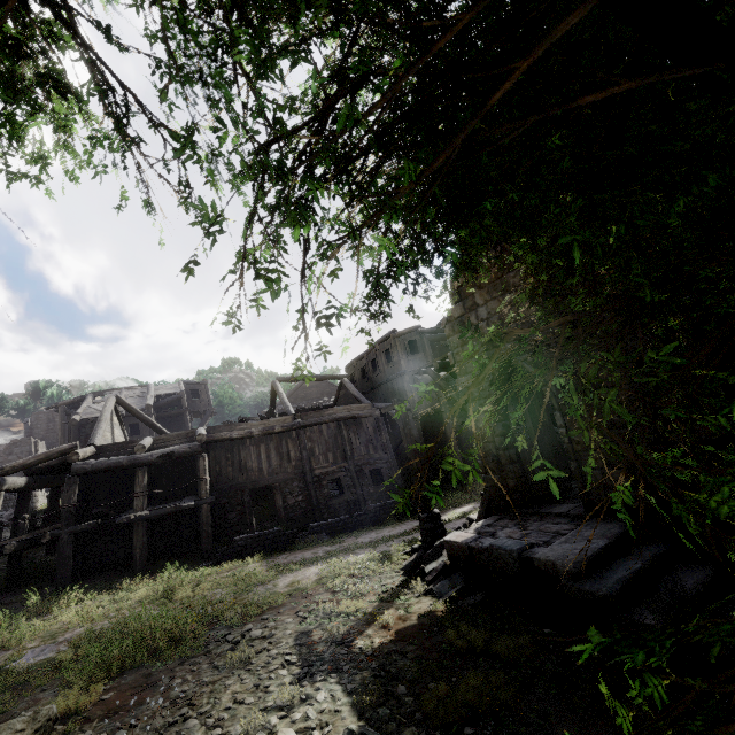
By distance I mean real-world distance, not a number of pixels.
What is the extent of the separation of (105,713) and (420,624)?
5259mm

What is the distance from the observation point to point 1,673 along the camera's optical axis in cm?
716

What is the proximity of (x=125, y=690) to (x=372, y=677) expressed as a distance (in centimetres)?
424

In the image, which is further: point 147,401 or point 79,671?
point 147,401

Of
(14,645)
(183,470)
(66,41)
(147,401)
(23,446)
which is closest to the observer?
(66,41)

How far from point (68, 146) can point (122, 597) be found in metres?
13.5

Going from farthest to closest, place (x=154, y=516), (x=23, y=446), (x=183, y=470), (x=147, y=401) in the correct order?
(x=23, y=446), (x=147, y=401), (x=183, y=470), (x=154, y=516)

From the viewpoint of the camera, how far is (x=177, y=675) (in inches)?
253

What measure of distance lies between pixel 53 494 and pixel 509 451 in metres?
22.1

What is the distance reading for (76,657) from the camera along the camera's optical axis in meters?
7.57

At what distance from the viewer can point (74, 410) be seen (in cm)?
3481

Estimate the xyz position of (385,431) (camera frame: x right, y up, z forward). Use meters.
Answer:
(1.03, -3.70, 21.36)

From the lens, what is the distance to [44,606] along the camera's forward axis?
10.2 m

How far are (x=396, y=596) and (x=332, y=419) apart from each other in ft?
41.5

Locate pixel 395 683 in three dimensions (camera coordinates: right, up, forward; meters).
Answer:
(0.42, -4.67, 5.43)

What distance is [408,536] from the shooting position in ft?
43.0

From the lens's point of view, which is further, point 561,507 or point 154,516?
point 154,516

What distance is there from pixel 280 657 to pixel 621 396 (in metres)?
7.74

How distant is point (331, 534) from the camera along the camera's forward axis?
50.5ft

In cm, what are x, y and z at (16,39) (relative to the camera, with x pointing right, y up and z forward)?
(-96, 90, 101)

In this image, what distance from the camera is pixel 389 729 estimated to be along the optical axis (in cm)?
459

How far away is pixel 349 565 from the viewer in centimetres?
1077
